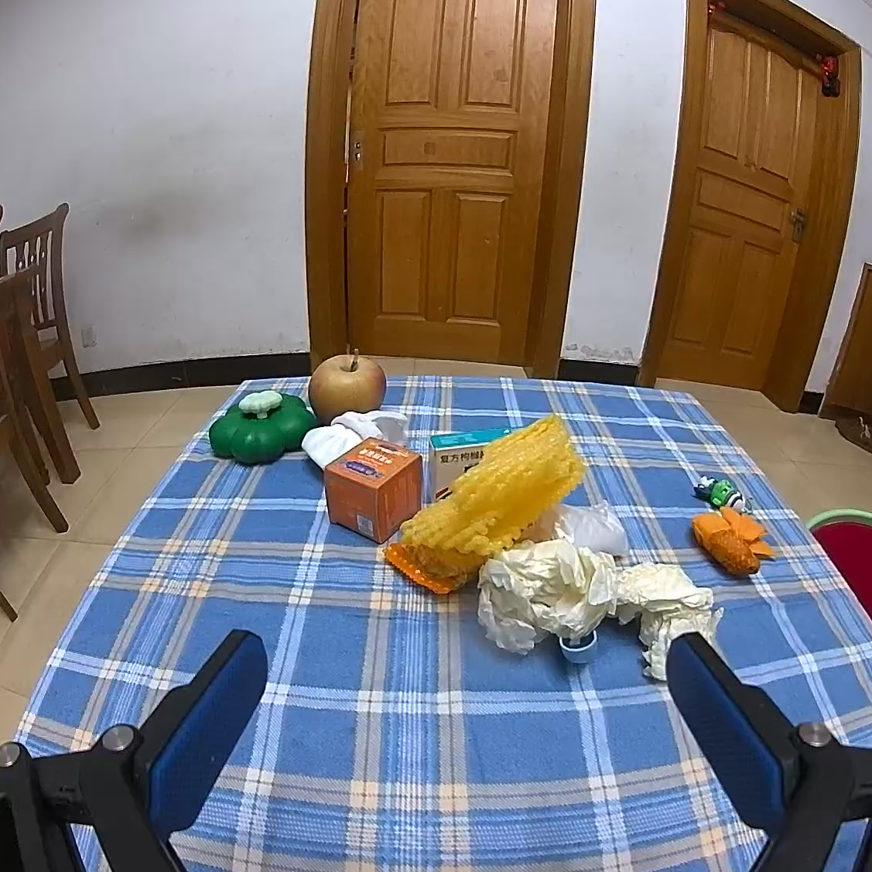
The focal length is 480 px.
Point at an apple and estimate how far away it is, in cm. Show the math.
Position in the image: (349, 382)
Edges: (308, 397), (385, 374)
Apparent span = sqrt((385 - 308)**2 + (397 - 374)**2) = 80 px
Real span ~ 7.0 cm
Distance from the camera = focal length * real span / apparent span = 480 * 7.0 / 80 = 42.0 cm
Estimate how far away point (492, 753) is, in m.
0.190
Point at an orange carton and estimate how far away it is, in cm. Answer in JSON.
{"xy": [374, 487], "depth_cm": 27.6}
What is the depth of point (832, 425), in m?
1.952
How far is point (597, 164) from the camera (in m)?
1.345
